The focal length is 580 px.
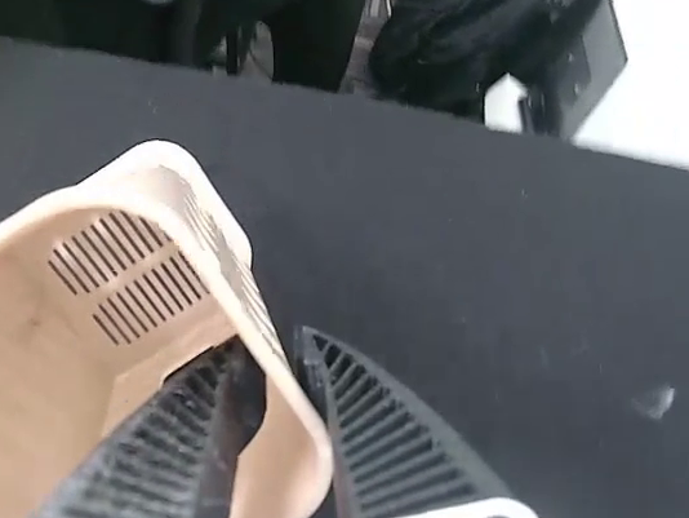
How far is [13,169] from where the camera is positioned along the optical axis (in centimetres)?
30.0

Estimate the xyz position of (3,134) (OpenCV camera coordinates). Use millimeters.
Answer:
(-183, -67, 308)

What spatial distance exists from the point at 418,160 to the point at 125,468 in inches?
11.01

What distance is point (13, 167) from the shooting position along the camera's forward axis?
0.301m

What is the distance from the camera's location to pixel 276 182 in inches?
12.65

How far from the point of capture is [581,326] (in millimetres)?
307

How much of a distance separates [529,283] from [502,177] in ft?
0.223

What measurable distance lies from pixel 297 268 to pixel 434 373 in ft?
0.280

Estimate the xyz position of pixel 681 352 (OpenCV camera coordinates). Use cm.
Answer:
(17.2, 4.7, 30.8)

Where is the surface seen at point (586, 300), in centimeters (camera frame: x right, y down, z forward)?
(12.7, 2.2, 31.5)

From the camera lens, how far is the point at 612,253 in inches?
13.05

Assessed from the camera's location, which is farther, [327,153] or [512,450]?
[327,153]

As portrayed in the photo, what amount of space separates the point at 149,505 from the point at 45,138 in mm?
283

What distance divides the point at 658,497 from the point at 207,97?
310mm

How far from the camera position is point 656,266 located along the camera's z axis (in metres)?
0.331

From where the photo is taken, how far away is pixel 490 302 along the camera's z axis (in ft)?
1.004

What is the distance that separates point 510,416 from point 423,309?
6.4 cm

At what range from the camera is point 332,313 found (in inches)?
11.40

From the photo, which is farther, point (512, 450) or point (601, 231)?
point (601, 231)

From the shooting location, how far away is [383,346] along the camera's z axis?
0.937ft
